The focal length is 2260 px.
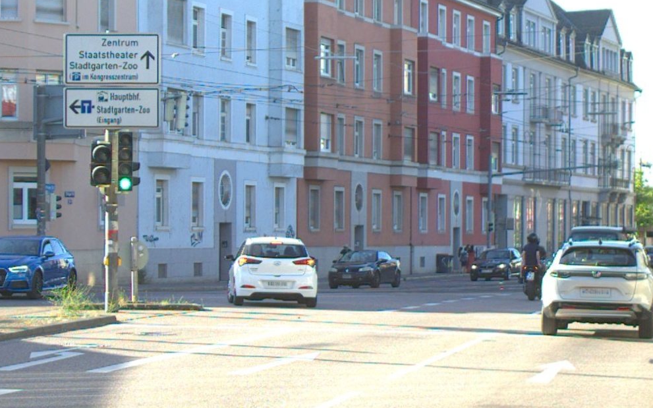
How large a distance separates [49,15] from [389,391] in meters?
54.0

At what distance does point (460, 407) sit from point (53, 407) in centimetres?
362

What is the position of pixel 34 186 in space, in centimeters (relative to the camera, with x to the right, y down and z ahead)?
(-972, -58, 7495)

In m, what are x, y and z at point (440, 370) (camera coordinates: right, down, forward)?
(1.28, 1.86, 25.37)

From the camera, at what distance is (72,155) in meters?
75.8

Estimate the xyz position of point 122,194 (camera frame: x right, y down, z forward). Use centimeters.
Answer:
(-715, -34, 7881)

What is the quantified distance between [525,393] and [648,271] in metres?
13.7

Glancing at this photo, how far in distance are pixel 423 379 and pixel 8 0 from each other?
52474 millimetres

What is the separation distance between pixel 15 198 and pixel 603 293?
41.8 metres

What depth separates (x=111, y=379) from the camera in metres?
22.6

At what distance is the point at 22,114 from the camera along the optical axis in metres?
74.3

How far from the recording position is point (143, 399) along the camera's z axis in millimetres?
19916

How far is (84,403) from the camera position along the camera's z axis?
19607 millimetres

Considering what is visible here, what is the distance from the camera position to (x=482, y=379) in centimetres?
2398

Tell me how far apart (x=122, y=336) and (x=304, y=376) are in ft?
24.0

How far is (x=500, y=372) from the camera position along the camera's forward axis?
83.8 ft

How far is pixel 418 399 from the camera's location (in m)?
21.0

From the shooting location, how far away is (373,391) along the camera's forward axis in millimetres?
21822
